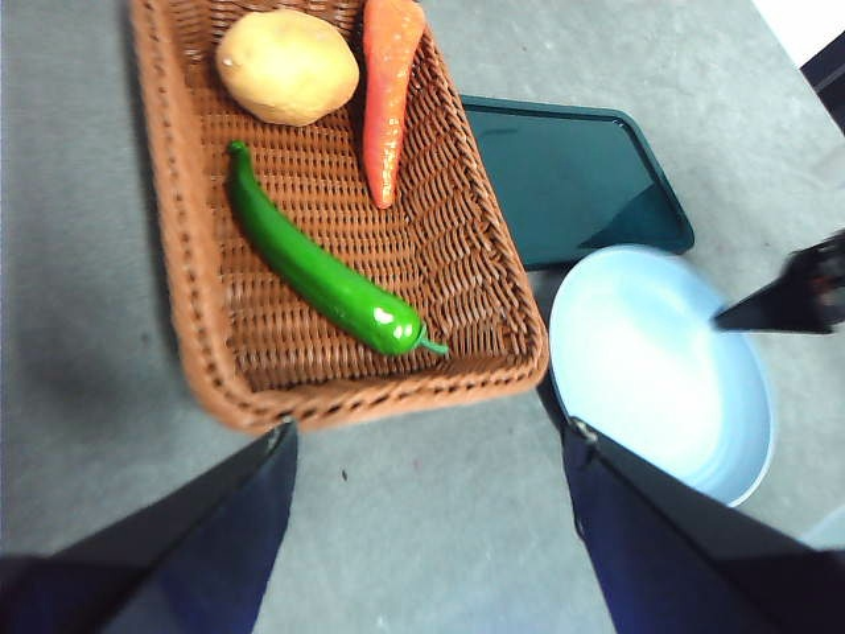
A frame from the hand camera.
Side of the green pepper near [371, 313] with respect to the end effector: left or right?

For the green pepper, it's left.

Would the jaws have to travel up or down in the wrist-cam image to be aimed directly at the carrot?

Needs to go up.

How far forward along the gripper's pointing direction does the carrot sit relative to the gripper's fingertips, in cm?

The carrot: 31.5 centimetres.

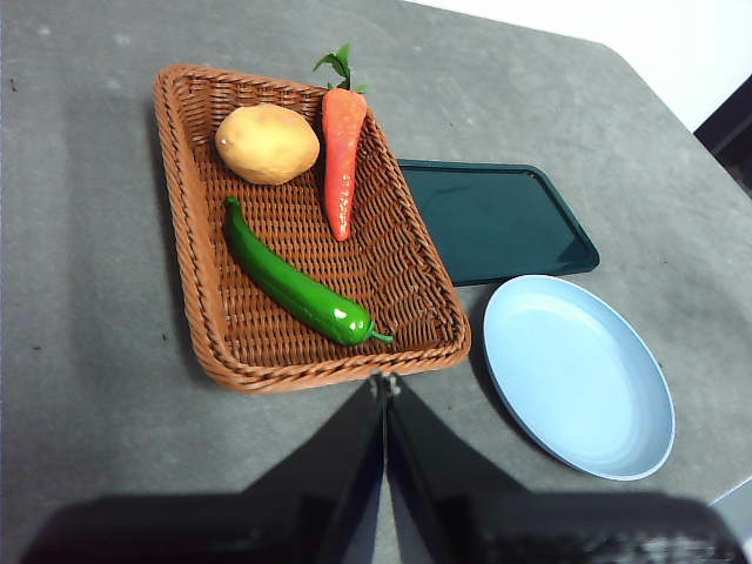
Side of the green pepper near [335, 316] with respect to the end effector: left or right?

For the green pepper, it's left.

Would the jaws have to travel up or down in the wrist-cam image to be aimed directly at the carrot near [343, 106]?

Needs to go up.

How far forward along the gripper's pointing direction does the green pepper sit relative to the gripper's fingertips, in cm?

The green pepper: 22.6 centimetres.

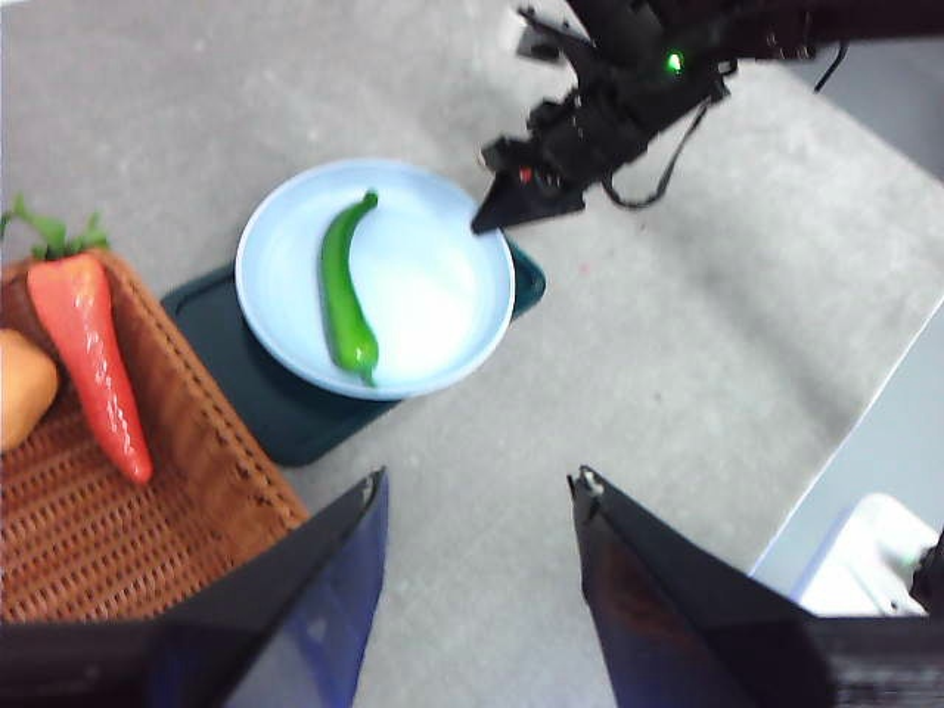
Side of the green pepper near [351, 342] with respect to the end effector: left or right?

For the green pepper, it's left.

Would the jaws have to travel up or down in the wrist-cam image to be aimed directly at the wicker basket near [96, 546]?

Needs to go down.

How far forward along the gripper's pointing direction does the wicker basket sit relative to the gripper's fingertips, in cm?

The wicker basket: 20.2 centimetres.

